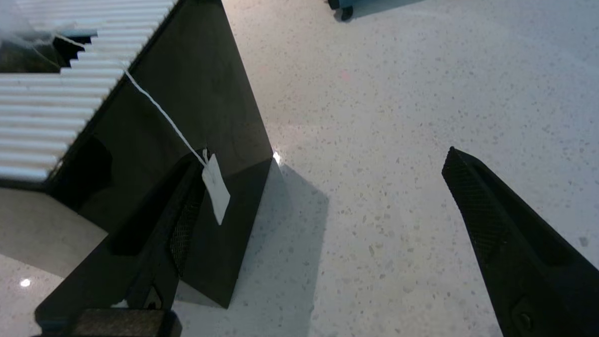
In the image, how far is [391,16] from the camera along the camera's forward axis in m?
0.373

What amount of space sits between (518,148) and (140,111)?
10.13 inches

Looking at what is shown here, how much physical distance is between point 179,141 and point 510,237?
0.132m

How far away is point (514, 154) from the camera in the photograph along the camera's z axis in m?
0.241

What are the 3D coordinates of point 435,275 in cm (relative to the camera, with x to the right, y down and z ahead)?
(8.5, 6.7, 20.0)

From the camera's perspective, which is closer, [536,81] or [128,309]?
[128,309]

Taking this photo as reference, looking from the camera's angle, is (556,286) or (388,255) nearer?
(556,286)

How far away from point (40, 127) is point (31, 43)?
0.220 ft

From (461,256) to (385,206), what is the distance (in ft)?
0.191

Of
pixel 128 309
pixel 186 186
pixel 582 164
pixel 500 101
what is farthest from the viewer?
pixel 500 101

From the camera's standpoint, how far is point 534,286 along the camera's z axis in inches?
2.71

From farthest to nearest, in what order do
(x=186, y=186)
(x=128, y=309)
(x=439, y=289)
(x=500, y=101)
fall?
(x=500, y=101), (x=439, y=289), (x=186, y=186), (x=128, y=309)

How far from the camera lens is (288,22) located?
39.8 centimetres

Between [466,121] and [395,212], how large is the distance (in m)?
0.107

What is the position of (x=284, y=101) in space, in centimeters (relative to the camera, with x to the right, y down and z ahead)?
(-1.5, -6.6, 31.9)

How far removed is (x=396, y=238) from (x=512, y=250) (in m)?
0.145

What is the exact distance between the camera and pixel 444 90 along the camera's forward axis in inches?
11.49

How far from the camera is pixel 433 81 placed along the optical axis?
0.989 ft

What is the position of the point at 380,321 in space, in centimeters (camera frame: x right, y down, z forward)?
(4.8, 9.1, 19.0)

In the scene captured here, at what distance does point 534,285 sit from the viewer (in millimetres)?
68

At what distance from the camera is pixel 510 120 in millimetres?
261

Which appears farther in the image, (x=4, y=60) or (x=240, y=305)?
(x=240, y=305)

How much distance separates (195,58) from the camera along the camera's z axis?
6.28 inches
